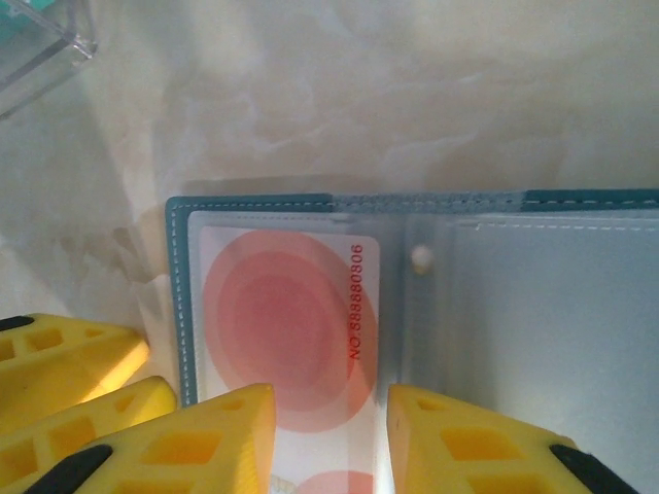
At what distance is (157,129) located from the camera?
0.442 ft

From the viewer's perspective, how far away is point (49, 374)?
0.413ft

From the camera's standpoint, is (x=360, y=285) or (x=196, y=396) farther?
(x=196, y=396)

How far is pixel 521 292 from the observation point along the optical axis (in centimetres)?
7.9

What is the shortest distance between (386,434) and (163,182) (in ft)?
0.343

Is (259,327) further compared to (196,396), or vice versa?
(196,396)

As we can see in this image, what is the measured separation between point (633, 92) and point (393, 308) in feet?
0.202

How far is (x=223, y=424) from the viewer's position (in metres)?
0.071

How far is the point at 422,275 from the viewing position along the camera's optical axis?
0.287 feet

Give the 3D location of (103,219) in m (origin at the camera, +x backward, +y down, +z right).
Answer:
(-0.154, -0.012, -0.087)

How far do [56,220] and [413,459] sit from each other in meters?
0.171

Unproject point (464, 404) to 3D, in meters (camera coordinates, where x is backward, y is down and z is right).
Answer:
(-0.078, 0.030, 0.026)

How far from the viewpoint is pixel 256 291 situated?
0.353ft

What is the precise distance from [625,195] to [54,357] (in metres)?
0.156

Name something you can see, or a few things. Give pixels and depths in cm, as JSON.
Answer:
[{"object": "credit card", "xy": [289, 328], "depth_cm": 10.3}, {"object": "card holder", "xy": [181, 300], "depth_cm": 12.7}]

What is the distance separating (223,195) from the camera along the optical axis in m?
0.124

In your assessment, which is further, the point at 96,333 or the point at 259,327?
the point at 96,333

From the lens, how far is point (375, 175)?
0.100 metres
